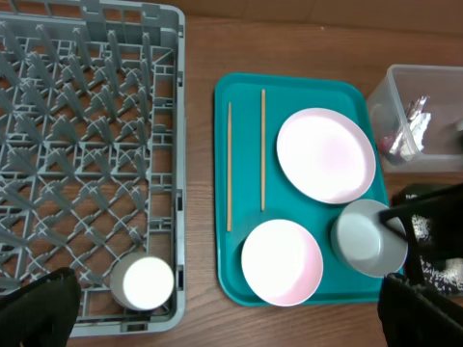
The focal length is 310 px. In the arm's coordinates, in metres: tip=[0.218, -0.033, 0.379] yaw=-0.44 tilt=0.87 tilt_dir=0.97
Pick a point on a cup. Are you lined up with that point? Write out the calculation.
Cup: pixel (143, 275)
Where the gripper would land if it went straight down: (182, 299)
Gap right in the image ≈ -0.046 m
Gap up in the image ≈ 0.024 m
Image right, in the arm's axes = (cos(yaw), sin(yaw)) = (cos(-0.44), sin(-0.44)) = (0.905, -0.426)
Image up, in the arm's axes = (-sin(yaw), cos(yaw)) = (0.426, 0.905)
Move = gap right × image right + gap up × image up = -0.046 × (0.905, -0.426) + 0.024 × (0.426, 0.905) = (-0.031, 0.041) m
New position = tip + move = (0.218, -0.033) + (-0.031, 0.041) = (0.187, 0.008) m
Length of the move = √((-0.031)² + 0.041²) = 0.051 m
Lined up (within 0.02 m)? 0.051 ≥ 0.02, so no
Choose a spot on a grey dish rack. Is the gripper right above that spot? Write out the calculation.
Grey dish rack: pixel (54, 193)
Where the gripper would land if it went straight down: (182, 299)
Gap right in the image ≈ -0.183 m
Gap up in the image ≈ 0.135 m
Image right, in the arm's axes = (cos(yaw), sin(yaw)) = (cos(-0.44), sin(-0.44)) = (0.905, -0.426)
Image up, in the arm's axes = (-sin(yaw), cos(yaw)) = (0.426, 0.905)
Move = gap right × image right + gap up × image up = -0.183 × (0.905, -0.426) + 0.135 × (0.426, 0.905) = (-0.108, 0.200) m
New position = tip + move = (0.218, -0.033) + (-0.108, 0.200) = (0.110, 0.167) m
Length of the move = √((-0.108)² + 0.200²) = 0.227 m
Lined up (within 0.02 m)? 0.227 ≥ 0.02, so no
